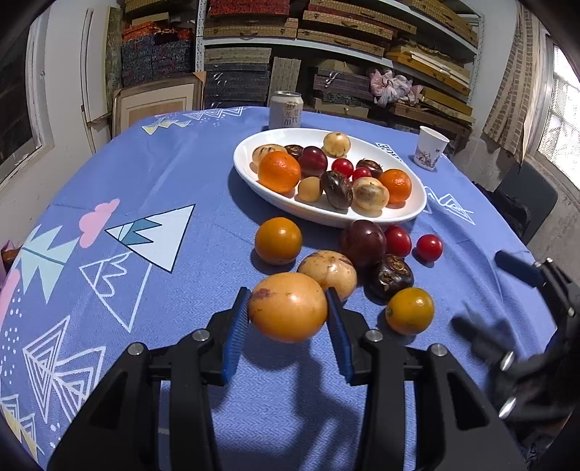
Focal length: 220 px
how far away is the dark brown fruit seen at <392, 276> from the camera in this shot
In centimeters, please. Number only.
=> 16.4
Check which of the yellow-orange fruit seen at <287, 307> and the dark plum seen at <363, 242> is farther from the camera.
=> dark plum
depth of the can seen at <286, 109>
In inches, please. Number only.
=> 14.5
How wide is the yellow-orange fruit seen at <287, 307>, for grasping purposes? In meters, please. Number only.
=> 0.039
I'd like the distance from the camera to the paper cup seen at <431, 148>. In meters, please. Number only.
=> 0.371
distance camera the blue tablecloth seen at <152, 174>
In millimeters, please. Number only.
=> 276
